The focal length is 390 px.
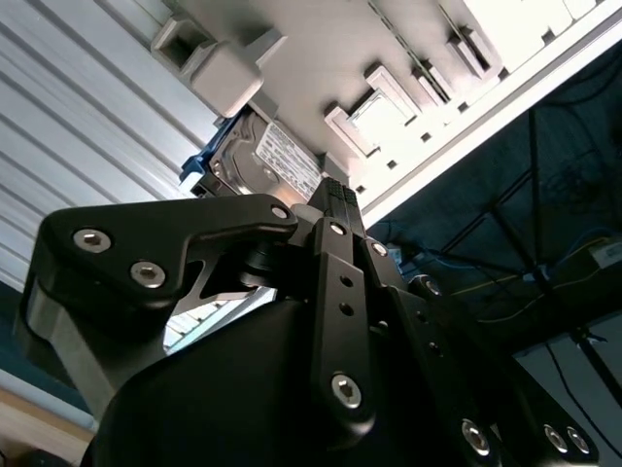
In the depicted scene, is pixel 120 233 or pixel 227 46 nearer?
pixel 120 233

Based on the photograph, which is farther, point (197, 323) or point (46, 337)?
point (197, 323)

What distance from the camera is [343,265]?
10.1 cm

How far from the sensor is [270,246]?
110 mm

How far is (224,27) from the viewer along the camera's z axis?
12.21 inches

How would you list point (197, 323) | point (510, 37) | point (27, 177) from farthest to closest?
point (197, 323)
point (27, 177)
point (510, 37)

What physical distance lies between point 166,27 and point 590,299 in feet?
5.835

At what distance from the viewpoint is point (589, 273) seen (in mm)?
1445

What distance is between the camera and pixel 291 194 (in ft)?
0.878

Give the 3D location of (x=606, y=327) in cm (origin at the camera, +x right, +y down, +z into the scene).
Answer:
(119.3, 38.4, 152.5)

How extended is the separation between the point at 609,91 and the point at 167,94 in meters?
1.285

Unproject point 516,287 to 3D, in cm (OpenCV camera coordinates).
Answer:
(81.1, 21.9, 149.6)

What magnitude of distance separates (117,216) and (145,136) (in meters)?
0.327

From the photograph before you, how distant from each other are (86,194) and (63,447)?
0.547 metres

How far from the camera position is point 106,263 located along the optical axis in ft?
0.227

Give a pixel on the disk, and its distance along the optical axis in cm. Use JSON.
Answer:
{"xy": [277, 161], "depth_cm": 28.3}

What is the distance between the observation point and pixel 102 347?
0.068 metres

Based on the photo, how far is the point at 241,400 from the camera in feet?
0.206
